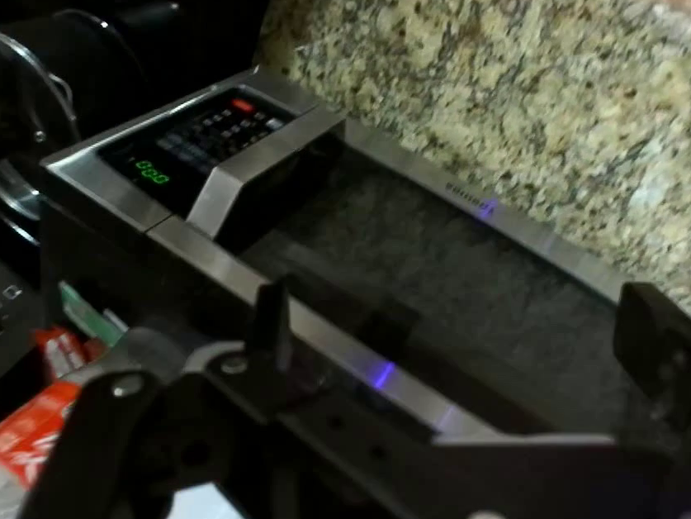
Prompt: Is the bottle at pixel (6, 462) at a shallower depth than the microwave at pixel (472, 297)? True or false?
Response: True

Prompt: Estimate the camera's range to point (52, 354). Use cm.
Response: 51.6 centimetres.

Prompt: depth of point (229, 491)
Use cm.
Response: Point (229, 491) sits about 11.4 centimetres away.

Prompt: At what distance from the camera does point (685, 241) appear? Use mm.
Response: Roughly 526 millimetres from the viewpoint.

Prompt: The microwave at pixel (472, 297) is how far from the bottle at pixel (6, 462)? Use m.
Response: Somewhere around 0.316 metres.

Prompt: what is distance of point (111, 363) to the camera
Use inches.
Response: 16.0 inches.

